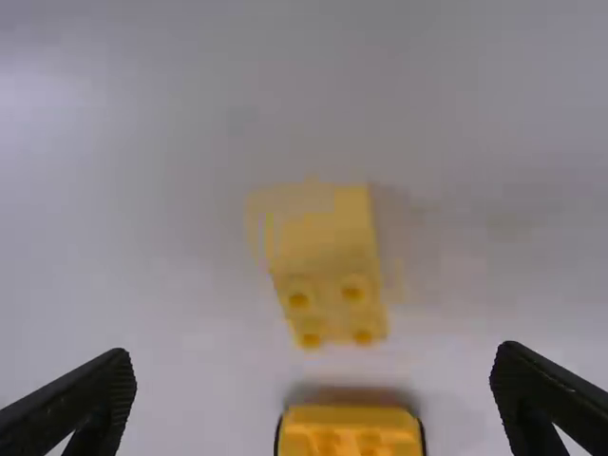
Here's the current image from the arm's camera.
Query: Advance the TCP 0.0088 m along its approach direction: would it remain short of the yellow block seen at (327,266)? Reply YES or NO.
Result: YES
